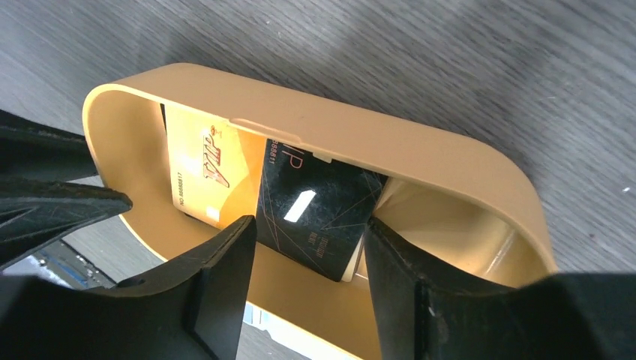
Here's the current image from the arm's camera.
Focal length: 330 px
So how far is the spot at pixel x=429, y=343 from the spot at pixel x=199, y=189 in millimeters?

approximately 143 mm

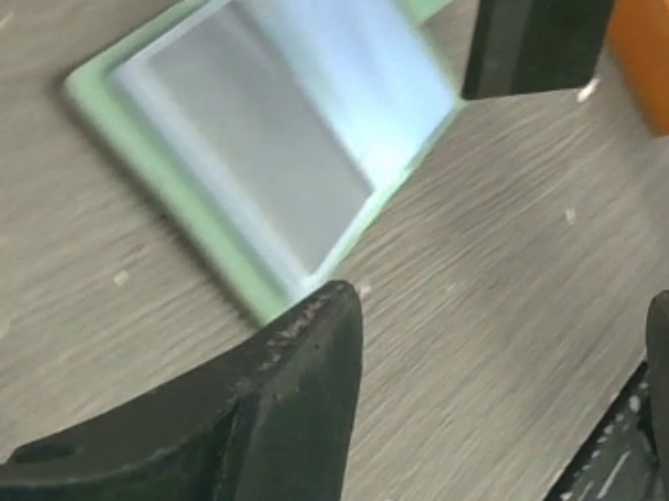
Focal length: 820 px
So how far is the spot at pixel x=277, y=161 from the spot at pixel x=261, y=364 in millimeters?

approximately 182 mm

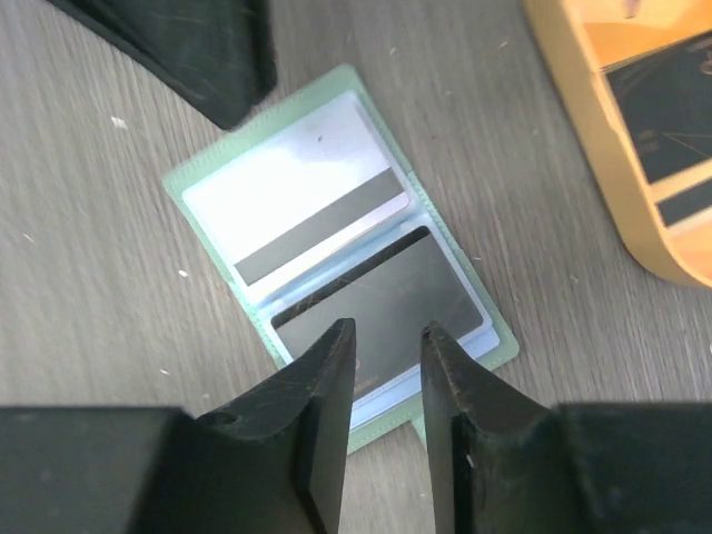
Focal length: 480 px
So how far is the spot at pixel x=200, y=140 from the spot at pixel x=467, y=362 in millimeters?

approximately 182 mm

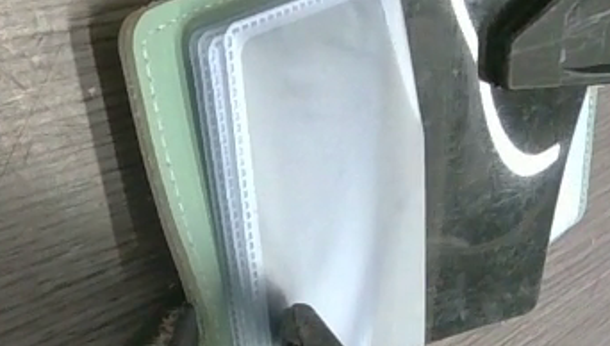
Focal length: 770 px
So how far is the spot at pixel x=330, y=234 from the spot at pixel x=95, y=195 in millimeters?

approximately 49 mm

